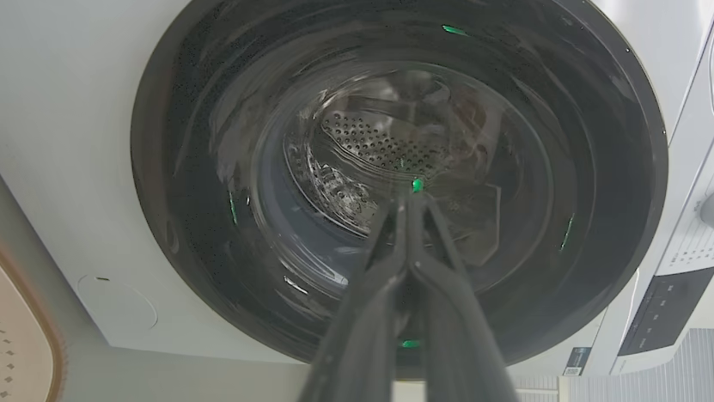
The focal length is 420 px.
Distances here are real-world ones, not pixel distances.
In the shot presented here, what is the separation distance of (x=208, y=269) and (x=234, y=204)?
0.264 ft

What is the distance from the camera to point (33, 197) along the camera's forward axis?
0.535 meters

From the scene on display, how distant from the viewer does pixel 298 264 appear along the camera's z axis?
0.503 metres

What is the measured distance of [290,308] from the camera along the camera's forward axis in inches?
19.92

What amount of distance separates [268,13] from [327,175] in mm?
199

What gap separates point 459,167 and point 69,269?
51.4 centimetres

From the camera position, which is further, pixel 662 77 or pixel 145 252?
pixel 145 252

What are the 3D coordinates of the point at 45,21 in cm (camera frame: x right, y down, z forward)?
(-28.6, -16.6, 41.1)

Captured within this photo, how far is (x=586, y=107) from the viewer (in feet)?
1.051

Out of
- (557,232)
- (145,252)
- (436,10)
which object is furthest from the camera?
(145,252)

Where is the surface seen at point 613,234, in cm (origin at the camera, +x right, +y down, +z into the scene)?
(24.9, 3.3, 38.2)

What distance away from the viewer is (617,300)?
48.7cm

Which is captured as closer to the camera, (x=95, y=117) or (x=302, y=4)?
(x=302, y=4)

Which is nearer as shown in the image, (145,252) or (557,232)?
(557,232)

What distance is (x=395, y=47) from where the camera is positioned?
0.337 metres

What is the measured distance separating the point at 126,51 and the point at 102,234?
0.241m

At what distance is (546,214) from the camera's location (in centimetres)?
41.2

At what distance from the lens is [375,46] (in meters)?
0.341

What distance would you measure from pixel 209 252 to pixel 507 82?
1.129ft

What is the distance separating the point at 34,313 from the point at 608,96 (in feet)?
1.794

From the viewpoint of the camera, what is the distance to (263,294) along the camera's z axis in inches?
19.59

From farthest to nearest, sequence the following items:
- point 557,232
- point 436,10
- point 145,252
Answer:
point 145,252 → point 557,232 → point 436,10

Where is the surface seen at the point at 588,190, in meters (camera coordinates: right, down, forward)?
(0.216, -0.010, 0.370)
